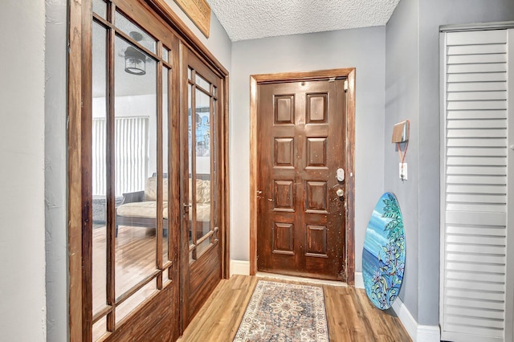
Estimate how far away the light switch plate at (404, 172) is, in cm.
191.3
